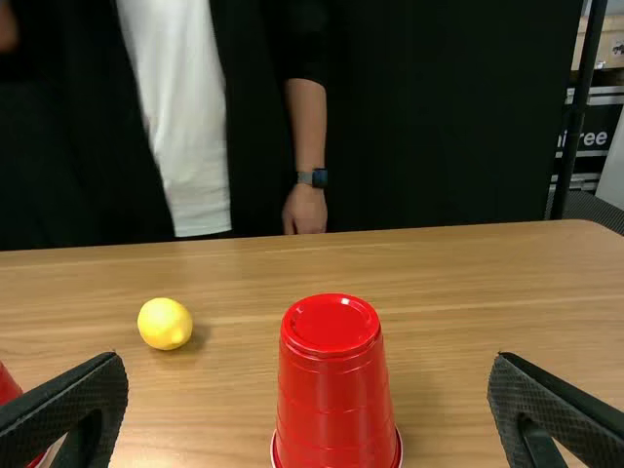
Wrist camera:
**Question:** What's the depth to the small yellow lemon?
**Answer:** About 0.378 m.

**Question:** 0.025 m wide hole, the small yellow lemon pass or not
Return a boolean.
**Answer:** False

